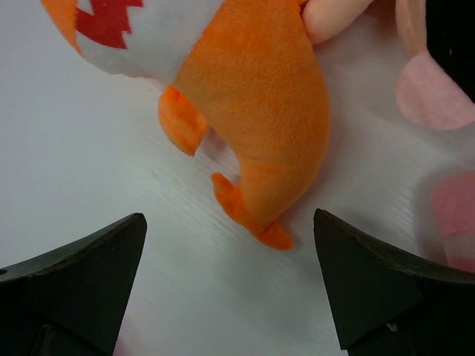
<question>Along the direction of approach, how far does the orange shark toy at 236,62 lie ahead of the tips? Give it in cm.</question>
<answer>3.5 cm more.</answer>
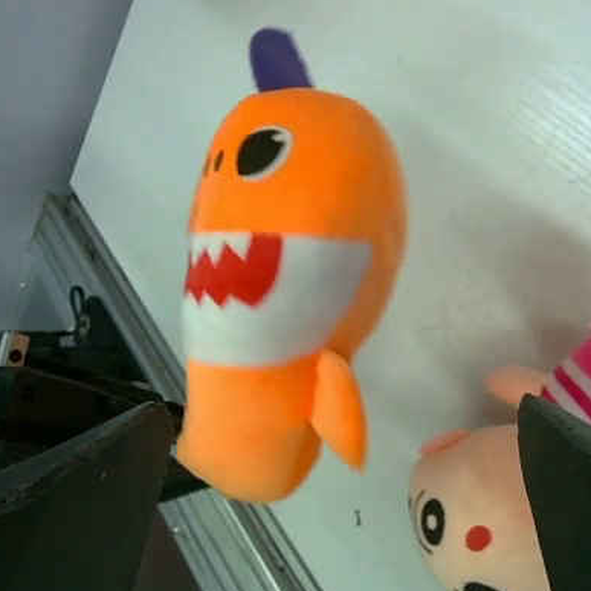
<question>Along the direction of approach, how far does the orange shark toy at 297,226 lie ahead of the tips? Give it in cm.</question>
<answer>8.0 cm more.</answer>
